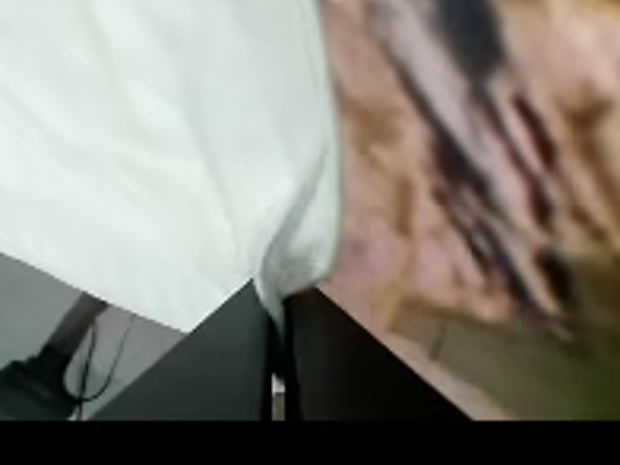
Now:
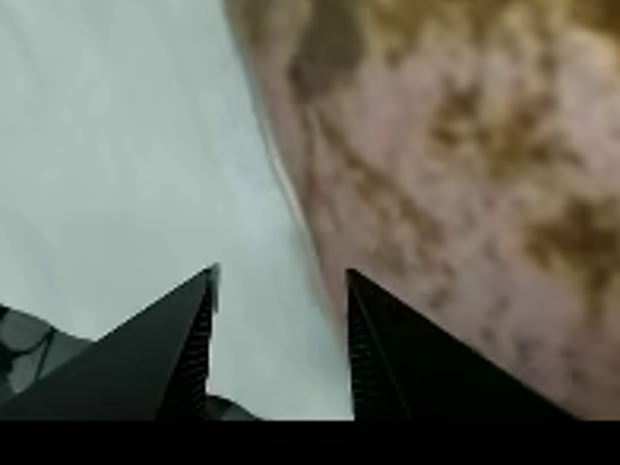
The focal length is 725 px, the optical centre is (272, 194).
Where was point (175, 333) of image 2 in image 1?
on the gripper
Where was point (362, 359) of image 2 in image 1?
on the gripper
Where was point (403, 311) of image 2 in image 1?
on the gripper
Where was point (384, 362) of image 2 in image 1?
on the gripper
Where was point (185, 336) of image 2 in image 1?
on the gripper
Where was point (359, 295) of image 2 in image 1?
on the gripper
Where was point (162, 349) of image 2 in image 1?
on the gripper
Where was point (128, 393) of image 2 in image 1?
on the gripper
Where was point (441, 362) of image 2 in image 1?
on the gripper
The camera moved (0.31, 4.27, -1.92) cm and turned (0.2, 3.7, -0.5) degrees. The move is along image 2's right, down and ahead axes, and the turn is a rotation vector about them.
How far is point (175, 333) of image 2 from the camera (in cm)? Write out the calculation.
In image 1: it moves with the camera, so can't triangulate
Estimated depth ≈ 15.5 cm
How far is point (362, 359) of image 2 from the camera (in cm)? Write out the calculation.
In image 1: it moves with the camera, so can't triangulate
Estimated depth ≈ 17.7 cm
